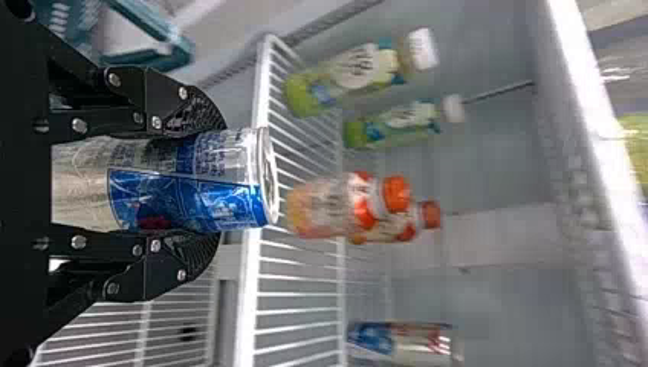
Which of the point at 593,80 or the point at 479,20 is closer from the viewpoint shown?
the point at 593,80

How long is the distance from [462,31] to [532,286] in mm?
369

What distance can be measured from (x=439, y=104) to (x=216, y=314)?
70.3cm

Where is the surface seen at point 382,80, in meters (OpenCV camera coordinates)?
(0.057, -0.108, 0.353)

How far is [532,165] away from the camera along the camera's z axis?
0.518 m

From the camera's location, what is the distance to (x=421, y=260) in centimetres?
56.3

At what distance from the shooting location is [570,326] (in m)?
0.439

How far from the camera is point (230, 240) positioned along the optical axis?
0.865 meters

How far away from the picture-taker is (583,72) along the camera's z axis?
0.204 metres

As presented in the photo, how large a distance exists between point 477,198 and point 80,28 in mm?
547

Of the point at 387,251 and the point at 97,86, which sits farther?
the point at 387,251

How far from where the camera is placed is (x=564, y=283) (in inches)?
17.93

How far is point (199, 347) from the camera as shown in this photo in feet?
2.569

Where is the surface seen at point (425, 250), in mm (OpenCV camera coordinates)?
(164, 116, 563)

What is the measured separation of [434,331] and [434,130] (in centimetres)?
26.2

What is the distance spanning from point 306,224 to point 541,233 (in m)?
0.354

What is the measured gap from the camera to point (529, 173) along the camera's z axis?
51.7 cm

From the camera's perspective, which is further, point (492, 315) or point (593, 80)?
point (492, 315)

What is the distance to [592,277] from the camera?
0.410 meters

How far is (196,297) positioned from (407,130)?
2.099 ft

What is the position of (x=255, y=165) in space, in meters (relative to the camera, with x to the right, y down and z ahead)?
(-0.033, -0.007, 0.151)

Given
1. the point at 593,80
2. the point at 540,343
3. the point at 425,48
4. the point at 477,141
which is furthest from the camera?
the point at 477,141

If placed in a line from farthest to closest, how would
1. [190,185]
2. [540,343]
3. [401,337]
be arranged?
[540,343]
[401,337]
[190,185]
